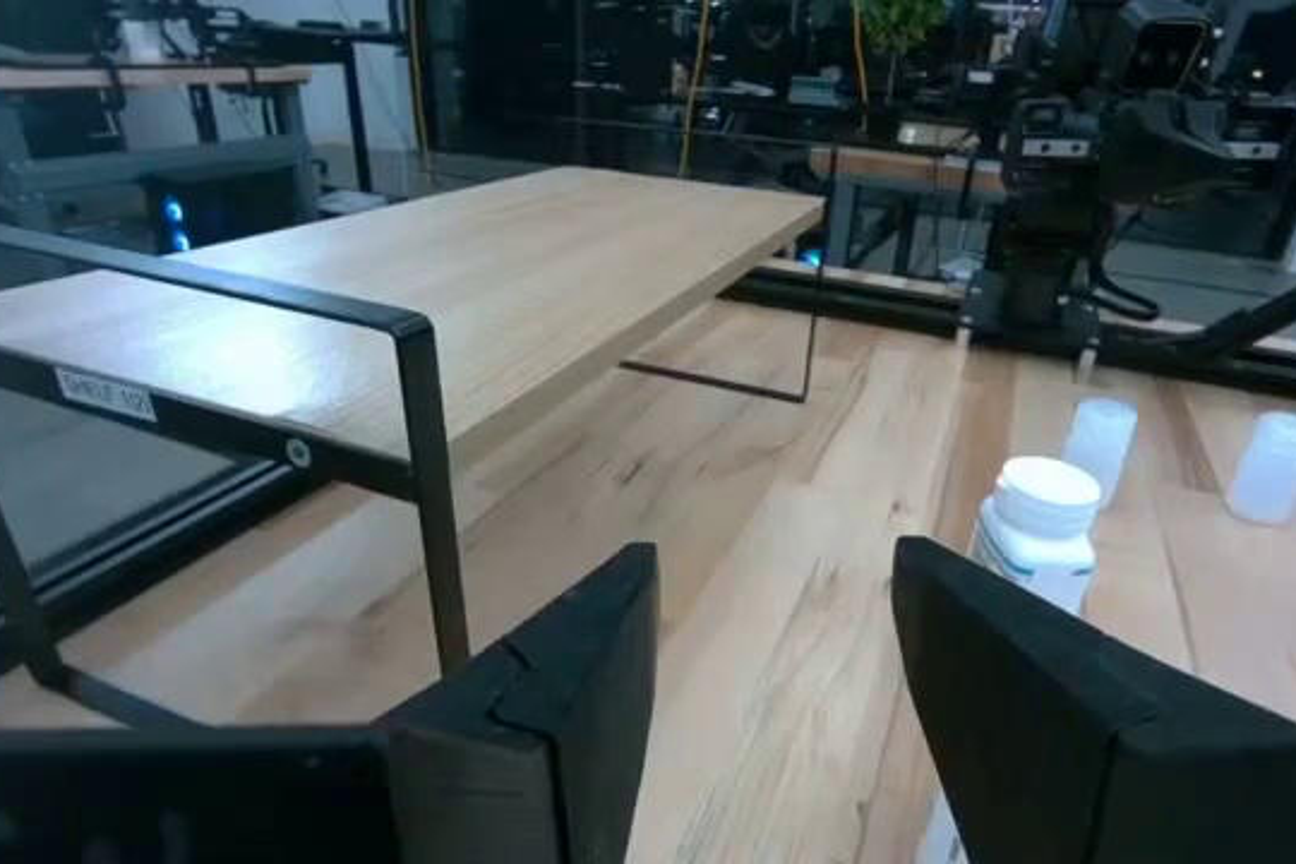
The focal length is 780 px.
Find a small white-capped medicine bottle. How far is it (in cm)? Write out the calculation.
Location: (1040, 507)
Edges: (988, 497), (1093, 550)
Span in pixels = √((1093 − 988)² + (550 − 497)²) = 118 px
Real span ≈ 4.6 cm
Depth = focal length × real span ÷ span in pixels = 780 × 4.6 ÷ 118 = 30.4 cm
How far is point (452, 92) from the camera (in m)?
4.730
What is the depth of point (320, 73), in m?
4.069
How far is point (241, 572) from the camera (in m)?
0.367
